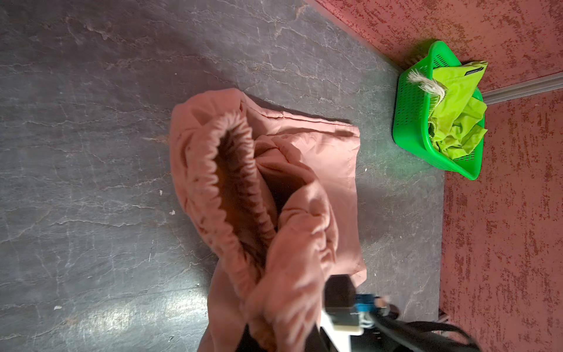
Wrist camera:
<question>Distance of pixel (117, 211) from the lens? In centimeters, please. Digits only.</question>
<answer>23.5</answer>
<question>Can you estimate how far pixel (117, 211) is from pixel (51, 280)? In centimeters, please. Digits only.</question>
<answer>8.3</answer>
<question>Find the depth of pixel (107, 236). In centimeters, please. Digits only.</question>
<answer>23.0</answer>
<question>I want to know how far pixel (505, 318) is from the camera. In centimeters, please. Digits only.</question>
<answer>60.4</answer>
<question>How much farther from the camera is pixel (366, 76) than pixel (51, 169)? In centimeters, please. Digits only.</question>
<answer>27.7</answer>
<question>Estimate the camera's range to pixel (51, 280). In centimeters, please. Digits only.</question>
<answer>20.6</answer>
